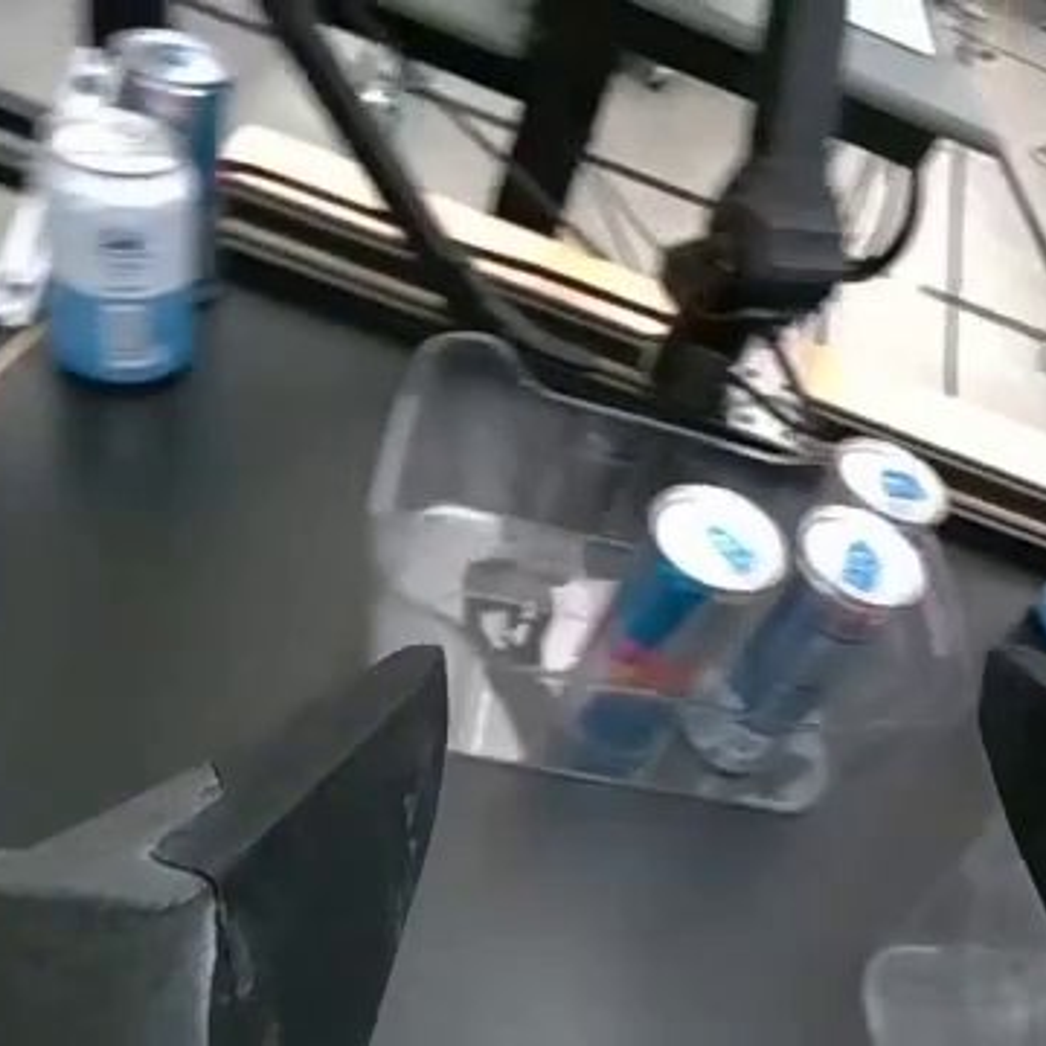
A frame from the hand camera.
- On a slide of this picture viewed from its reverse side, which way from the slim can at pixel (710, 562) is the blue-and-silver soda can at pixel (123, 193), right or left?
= right
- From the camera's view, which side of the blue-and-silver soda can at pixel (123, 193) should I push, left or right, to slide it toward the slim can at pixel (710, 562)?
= left
